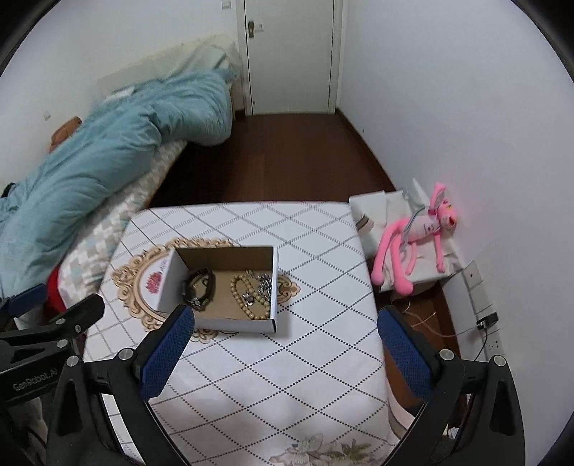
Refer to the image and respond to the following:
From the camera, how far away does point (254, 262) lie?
14.75 inches

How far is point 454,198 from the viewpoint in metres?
0.624

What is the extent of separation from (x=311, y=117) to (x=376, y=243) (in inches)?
68.84

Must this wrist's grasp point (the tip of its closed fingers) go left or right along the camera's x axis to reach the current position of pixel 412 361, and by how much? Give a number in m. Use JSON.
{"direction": "right", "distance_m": 0.051}

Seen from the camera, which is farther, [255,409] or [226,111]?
[226,111]

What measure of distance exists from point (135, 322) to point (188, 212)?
283mm

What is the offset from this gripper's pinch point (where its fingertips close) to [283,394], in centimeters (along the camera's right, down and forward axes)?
(-0.4, 18.3, 13.8)

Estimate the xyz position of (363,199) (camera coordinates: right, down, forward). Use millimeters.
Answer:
(315, -181, 850)

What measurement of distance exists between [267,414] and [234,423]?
52 millimetres

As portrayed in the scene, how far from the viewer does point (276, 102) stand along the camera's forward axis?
1.897 meters

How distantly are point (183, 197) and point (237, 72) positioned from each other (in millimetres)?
1270

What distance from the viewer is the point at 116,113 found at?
77.6cm

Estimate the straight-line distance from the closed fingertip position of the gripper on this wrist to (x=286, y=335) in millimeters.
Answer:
223

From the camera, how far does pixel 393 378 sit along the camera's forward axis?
0.628 m

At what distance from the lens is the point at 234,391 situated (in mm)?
268

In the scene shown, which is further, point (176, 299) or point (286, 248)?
point (286, 248)

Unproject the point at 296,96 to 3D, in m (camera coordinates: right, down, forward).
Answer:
(0.112, -1.458, 1.851)

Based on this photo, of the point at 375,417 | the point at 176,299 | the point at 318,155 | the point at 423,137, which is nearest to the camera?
the point at 375,417

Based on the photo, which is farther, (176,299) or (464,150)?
(464,150)

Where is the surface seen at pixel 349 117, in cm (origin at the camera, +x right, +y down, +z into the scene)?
(57.0, -112.5, 168.4)

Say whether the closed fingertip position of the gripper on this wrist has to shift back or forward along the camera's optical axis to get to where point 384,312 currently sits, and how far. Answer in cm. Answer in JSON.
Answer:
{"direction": "back", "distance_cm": 2.9}

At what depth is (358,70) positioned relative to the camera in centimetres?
124.6

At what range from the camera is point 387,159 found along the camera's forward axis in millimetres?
1142

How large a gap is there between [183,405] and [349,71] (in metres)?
2.182

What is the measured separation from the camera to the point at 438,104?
0.587 meters

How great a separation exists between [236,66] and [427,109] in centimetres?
165.7

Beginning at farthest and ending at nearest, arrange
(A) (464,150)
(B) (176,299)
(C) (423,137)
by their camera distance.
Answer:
(C) (423,137), (A) (464,150), (B) (176,299)
